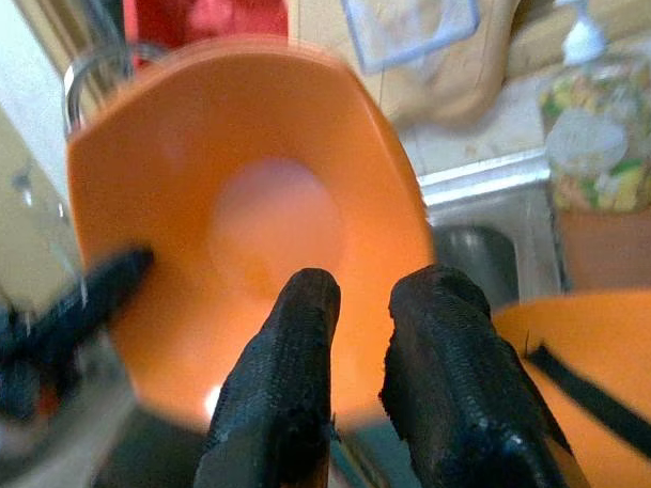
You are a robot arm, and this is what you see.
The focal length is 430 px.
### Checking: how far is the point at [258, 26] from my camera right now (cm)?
Depth: 61.4 centimetres.

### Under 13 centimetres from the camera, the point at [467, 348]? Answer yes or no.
Yes.

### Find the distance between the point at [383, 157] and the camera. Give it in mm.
Roughly 189 millimetres from the viewpoint.

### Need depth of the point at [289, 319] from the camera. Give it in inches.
Maybe 2.9 inches.

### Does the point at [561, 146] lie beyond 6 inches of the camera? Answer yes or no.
Yes.

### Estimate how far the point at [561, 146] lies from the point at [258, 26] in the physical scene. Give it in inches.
About 17.7 inches apart.

